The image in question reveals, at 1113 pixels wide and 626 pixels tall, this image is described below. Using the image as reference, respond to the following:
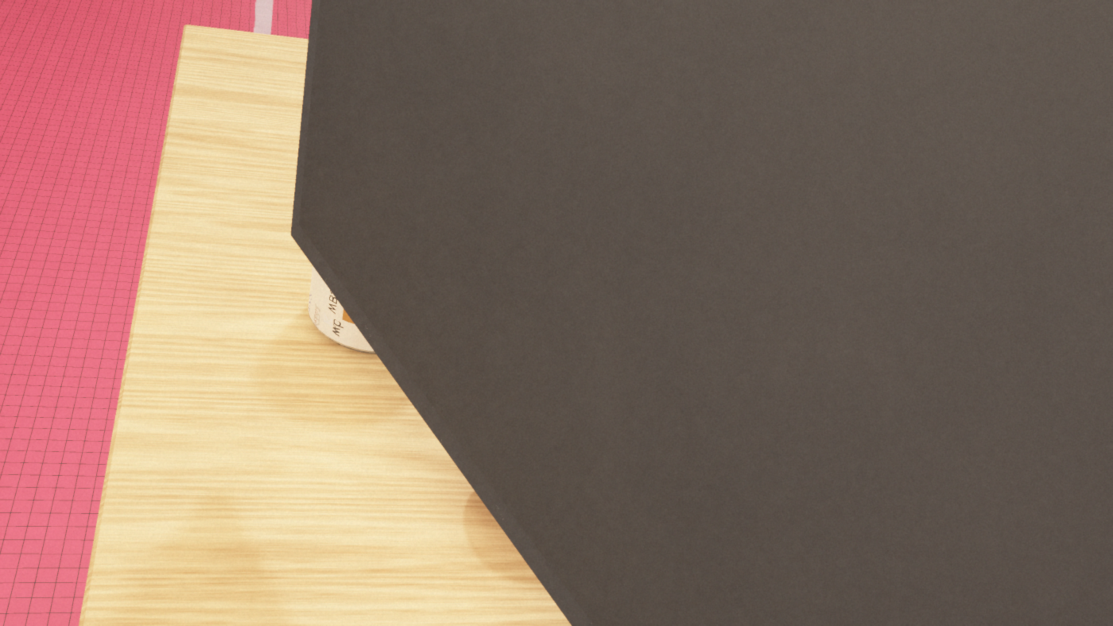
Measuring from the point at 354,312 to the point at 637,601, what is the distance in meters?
0.20

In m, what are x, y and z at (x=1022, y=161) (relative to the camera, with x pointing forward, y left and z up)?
(0.208, -0.084, 0.027)

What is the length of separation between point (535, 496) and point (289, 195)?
0.44 m

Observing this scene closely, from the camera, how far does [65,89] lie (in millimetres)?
2616

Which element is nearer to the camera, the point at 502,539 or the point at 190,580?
the point at 190,580

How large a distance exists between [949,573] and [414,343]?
240 mm

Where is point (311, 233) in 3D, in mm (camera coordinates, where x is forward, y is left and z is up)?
(500, 107, 34)

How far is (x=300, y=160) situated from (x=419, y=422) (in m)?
0.16

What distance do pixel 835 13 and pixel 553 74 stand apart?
0.350 ft

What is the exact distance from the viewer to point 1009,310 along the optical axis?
0.706 feet

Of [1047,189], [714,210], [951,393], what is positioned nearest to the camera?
[1047,189]

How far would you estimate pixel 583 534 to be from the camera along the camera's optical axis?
35.2cm

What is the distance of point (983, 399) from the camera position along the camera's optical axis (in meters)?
0.22

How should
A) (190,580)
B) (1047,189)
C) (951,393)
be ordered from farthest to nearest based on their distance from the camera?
(190,580) > (951,393) > (1047,189)

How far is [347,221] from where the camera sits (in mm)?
465

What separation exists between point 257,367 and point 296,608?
16.3 cm

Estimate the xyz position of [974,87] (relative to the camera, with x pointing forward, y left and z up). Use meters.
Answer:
(0.214, -0.078, 0.042)

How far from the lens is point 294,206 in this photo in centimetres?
51.4

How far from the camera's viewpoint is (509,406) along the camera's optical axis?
14.88 inches

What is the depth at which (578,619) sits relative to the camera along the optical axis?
1.192 feet

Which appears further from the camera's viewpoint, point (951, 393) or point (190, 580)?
point (190, 580)

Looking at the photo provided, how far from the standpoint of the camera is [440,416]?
42.4 cm

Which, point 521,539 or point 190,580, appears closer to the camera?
point 521,539
